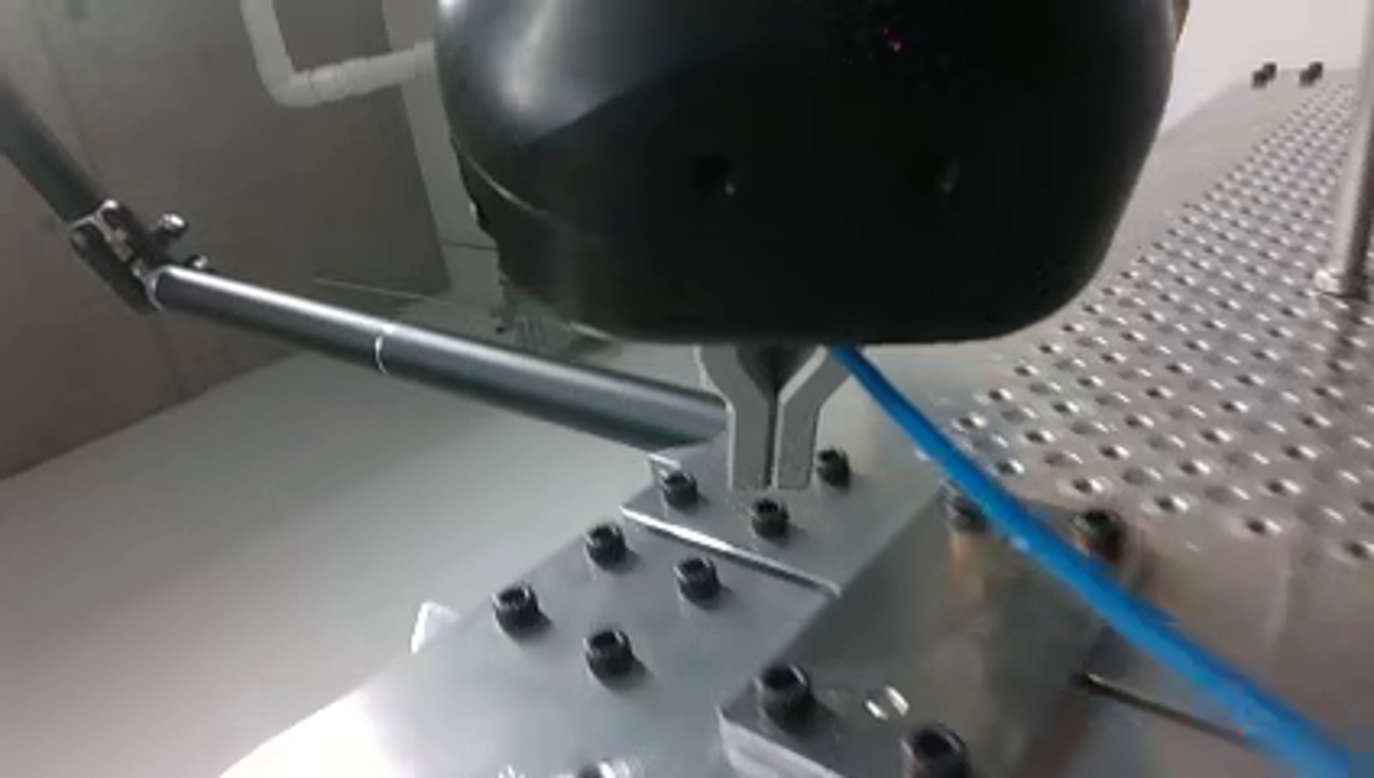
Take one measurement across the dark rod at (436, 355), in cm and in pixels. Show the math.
Actual span ≈ 2.5 cm
Endpoints: (430, 384), (442, 333)
Span in pixels = √((442 - 430)² + (384 - 333)²) = 52 px
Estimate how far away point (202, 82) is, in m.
2.180
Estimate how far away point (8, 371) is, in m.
2.007
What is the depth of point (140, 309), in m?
0.659
